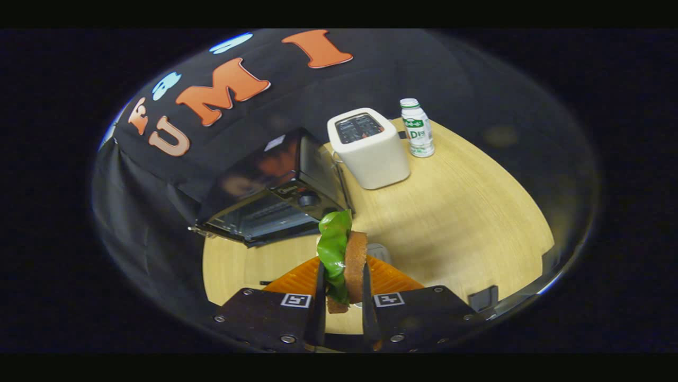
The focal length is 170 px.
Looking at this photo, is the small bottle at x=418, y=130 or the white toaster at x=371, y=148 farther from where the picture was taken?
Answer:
The small bottle
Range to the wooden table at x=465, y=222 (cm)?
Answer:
About 25.7 centimetres
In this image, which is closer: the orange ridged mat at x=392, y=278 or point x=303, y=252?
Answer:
The orange ridged mat at x=392, y=278
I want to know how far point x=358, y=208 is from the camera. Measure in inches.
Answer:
About 14.8 inches
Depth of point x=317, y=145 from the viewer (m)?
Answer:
About 0.374 metres
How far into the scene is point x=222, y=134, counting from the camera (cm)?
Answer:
About 50.6 centimetres
